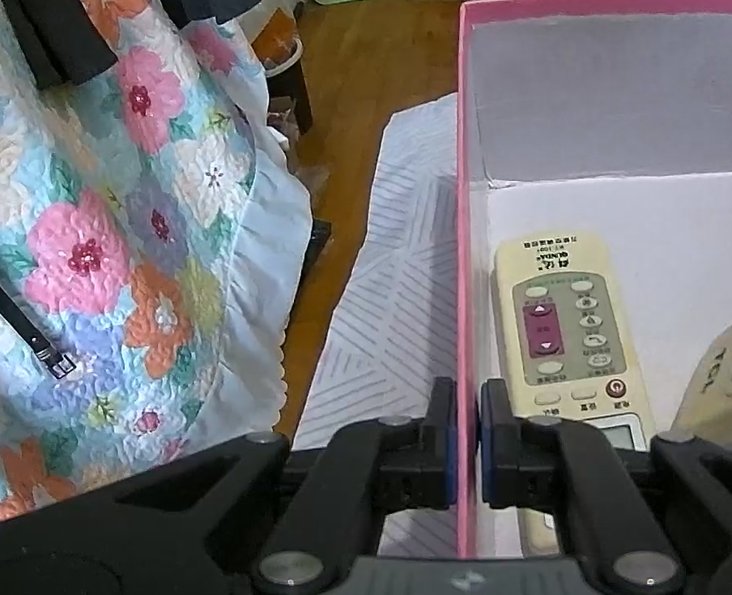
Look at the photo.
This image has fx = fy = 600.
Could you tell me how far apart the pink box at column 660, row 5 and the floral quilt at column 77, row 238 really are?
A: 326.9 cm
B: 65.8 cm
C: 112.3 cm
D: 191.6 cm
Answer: B
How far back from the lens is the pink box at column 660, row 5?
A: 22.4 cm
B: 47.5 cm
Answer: A
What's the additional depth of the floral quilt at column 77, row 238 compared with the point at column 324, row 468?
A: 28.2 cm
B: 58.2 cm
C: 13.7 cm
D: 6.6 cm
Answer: B
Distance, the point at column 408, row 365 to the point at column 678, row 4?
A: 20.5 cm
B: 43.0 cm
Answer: A
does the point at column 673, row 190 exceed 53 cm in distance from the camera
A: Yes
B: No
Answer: B
